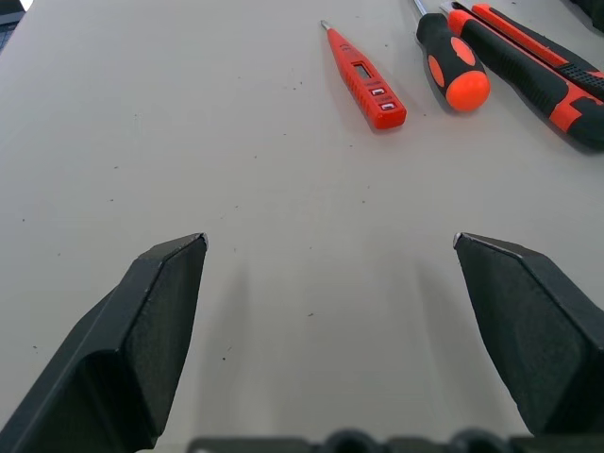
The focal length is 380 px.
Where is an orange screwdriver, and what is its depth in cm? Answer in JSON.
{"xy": [376, 98], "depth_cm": 19.4}
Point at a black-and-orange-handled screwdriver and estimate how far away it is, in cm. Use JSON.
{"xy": [458, 73], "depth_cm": 18.8}
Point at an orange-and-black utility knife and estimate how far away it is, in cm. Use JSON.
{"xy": [557, 80], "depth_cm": 19.0}
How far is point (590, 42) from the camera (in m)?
0.228
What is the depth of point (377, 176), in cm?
17.7
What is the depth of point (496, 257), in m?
0.083
